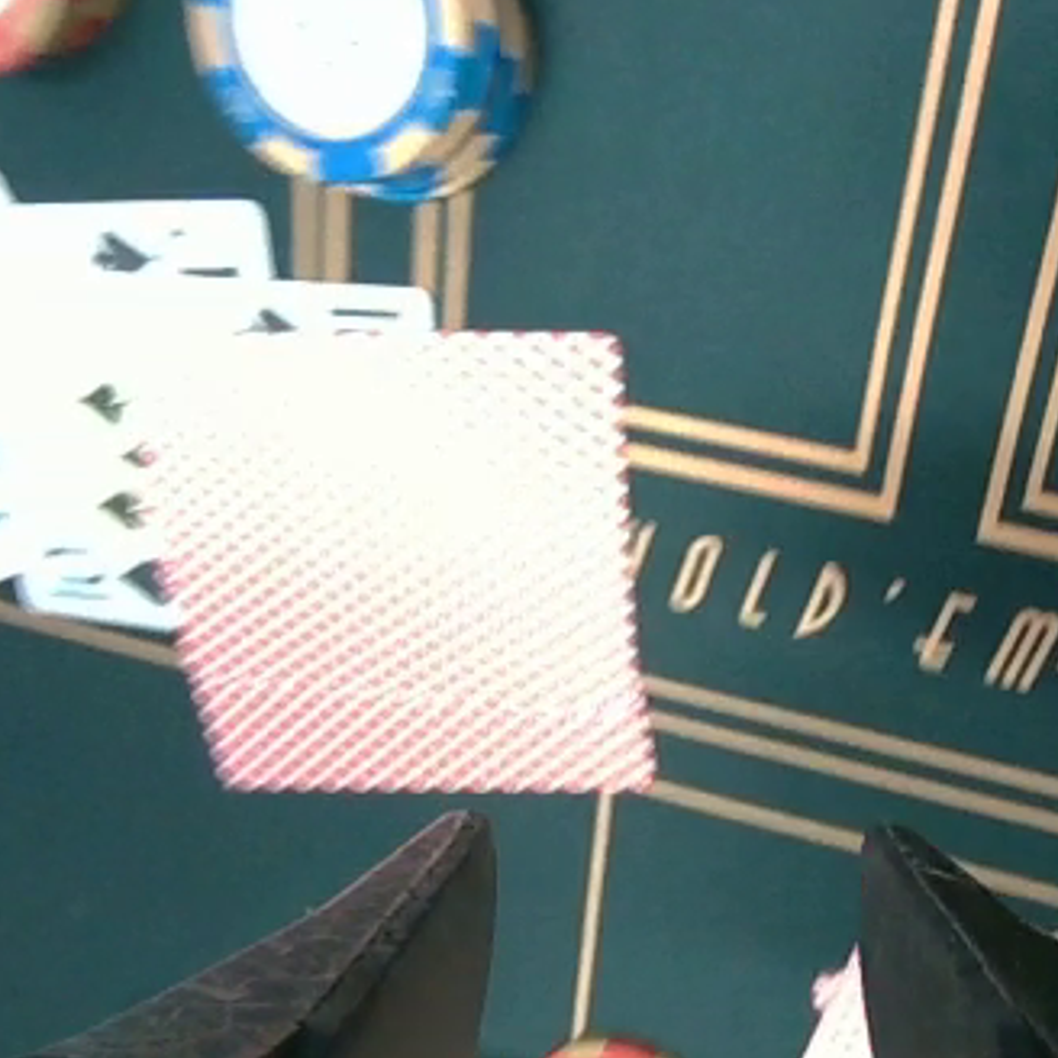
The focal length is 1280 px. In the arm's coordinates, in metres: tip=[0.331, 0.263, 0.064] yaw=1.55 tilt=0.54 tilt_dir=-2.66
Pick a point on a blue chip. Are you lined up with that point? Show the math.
Blue chip: at (343, 37)
Where the gripper would land: (786, 662)
Error right in the image ~ -0.059 m
Error up in the image ~ 0.090 m
Image right, in the arm's axes = (cos(yaw), sin(yaw)) = (cos(1.55), sin(1.55)) = (0.021, 1.000)
Image up, in the arm's axes = (-sin(yaw), cos(yaw)) = (-1.000, 0.021)
Move = error right * image right + error up * image up = -0.059 * (0.021, 1.000) + 0.090 * (-1.000, 0.021) = (-0.091, -0.057) m
Goal = tip + move = (0.331, 0.263) + (-0.091, -0.057) = (0.240, 0.206) m
Length of the move = sqrt((-0.091)**2 + (-0.057)**2) = 0.107 m
Lined up (within 0.02 m)? 0.107 >= 0.02, so no
